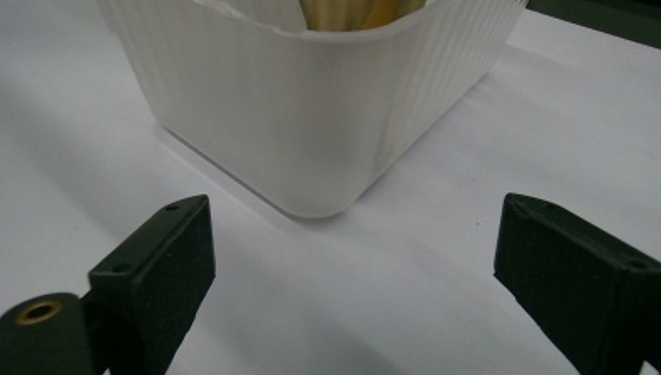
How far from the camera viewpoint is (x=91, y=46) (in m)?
0.254

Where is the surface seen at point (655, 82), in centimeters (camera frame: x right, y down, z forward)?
(25.9, -8.3, 29.4)

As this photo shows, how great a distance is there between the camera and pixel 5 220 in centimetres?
15.4

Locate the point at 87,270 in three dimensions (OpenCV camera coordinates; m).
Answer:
(-0.097, 0.033, 0.142)

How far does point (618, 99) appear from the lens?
27.4 centimetres

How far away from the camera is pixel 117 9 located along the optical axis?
0.149m

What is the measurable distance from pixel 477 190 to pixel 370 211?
0.207 feet

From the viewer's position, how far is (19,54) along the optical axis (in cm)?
23.8

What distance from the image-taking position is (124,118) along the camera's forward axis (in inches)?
8.15

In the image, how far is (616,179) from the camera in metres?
0.213

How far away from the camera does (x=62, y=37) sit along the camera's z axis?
0.258 metres

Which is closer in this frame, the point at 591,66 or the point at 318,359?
the point at 318,359

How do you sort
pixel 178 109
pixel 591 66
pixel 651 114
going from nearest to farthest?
1. pixel 178 109
2. pixel 651 114
3. pixel 591 66

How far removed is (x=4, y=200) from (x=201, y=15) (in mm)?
132

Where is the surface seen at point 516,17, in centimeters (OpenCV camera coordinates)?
(12.3, -11.3, 24.2)

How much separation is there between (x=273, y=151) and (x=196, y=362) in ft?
0.262

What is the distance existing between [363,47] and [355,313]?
3.86 inches

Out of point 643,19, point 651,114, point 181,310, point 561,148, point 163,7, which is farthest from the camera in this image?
point 643,19

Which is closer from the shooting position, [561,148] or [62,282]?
[62,282]

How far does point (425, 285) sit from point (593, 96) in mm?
224

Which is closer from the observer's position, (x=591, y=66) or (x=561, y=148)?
(x=561, y=148)

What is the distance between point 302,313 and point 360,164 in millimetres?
63

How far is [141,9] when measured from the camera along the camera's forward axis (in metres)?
0.136
